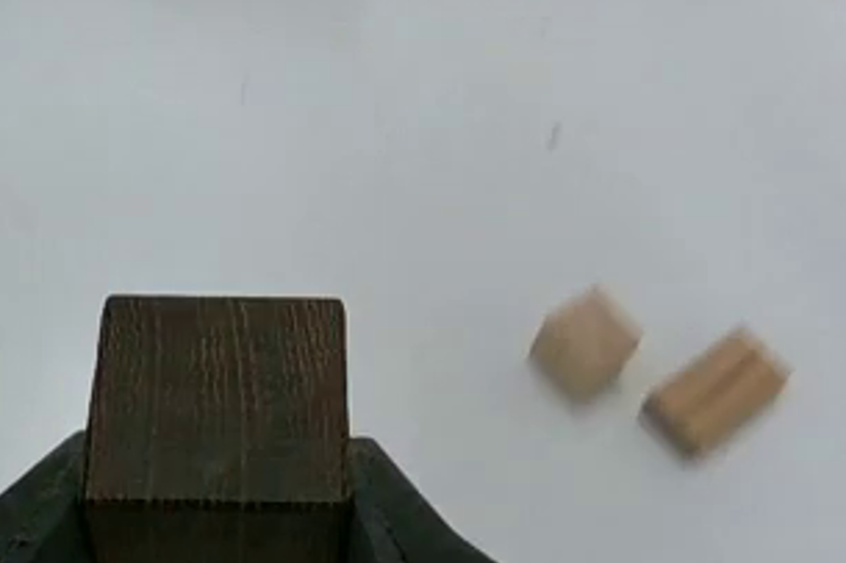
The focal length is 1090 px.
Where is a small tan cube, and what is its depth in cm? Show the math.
Location: (583, 348)
Edges: (551, 379), (619, 310)
Span in pixels = √((619 − 551)² + (379 − 310)²) = 97 px
Real span ≈ 4.0 cm
Distance = focal length × real span / span in pixels = 1090 × 4.0 / 97 = 44.9 cm
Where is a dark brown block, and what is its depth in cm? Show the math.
Location: (214, 495)
Edges: (84, 496), (348, 496)
Span in pixels = 348 − 84 = 264 px
Real span ≈ 2.9 cm
Distance = focal length × real span / span in pixels = 1090 × 2.9 / 264 = 12.0 cm
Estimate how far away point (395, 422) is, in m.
0.456
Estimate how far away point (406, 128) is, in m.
0.536
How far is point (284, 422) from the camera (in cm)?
12.6
